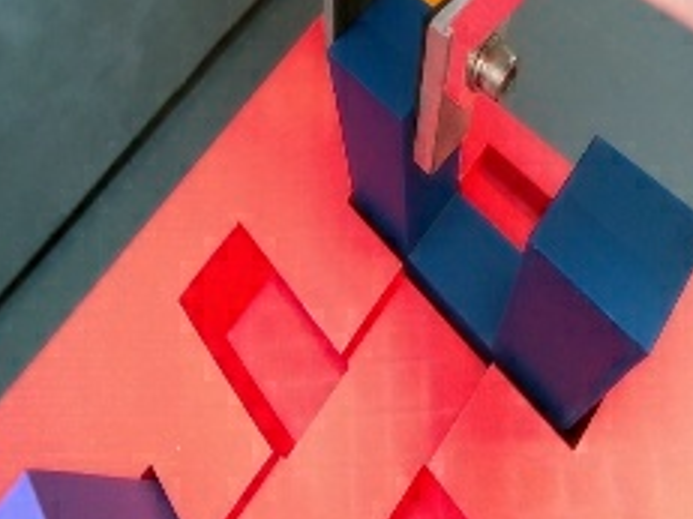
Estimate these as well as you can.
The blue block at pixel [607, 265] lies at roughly 0.108 meters from the camera.
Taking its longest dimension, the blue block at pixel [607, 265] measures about 0.071 meters.
